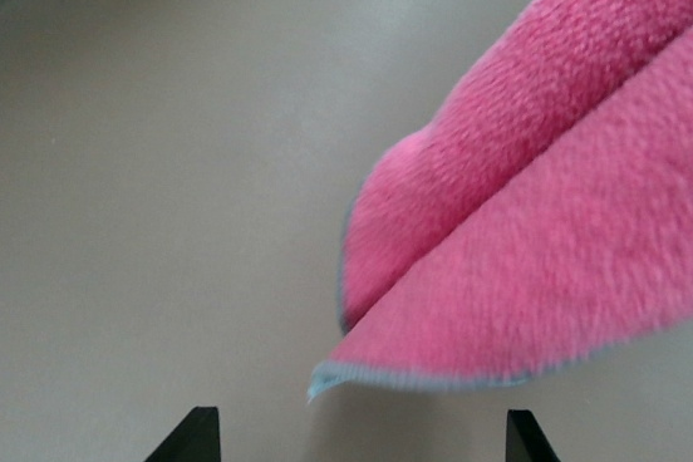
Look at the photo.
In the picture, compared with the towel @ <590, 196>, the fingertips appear lower.
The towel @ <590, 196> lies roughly 4 inches from the fingertips.
